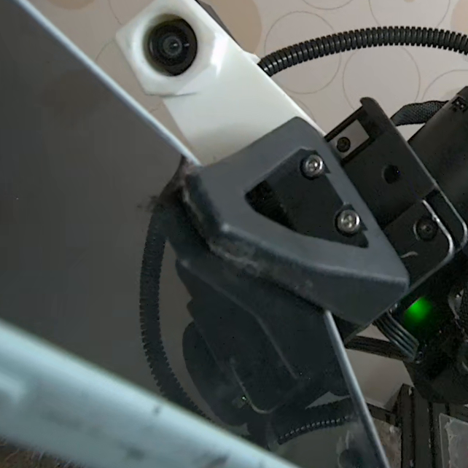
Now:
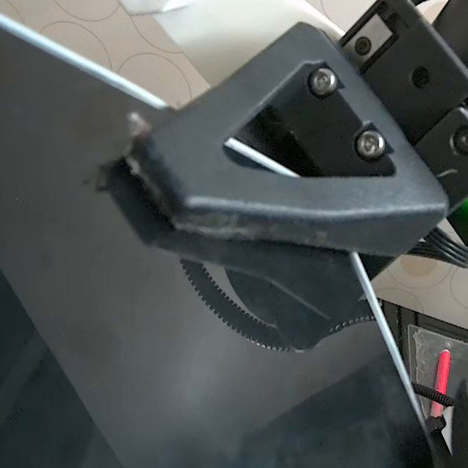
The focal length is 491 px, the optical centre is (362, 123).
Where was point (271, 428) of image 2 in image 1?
moved
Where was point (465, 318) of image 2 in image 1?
out of view
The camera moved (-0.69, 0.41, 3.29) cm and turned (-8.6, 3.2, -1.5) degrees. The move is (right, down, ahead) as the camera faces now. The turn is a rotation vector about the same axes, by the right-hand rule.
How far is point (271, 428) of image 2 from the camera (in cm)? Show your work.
In image 1: it moved, so can't triangulate
Depth ~ 6.4 cm
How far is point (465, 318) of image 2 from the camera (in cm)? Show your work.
In image 1: out of view, so can't triangulate
Depth ~ 81.6 cm
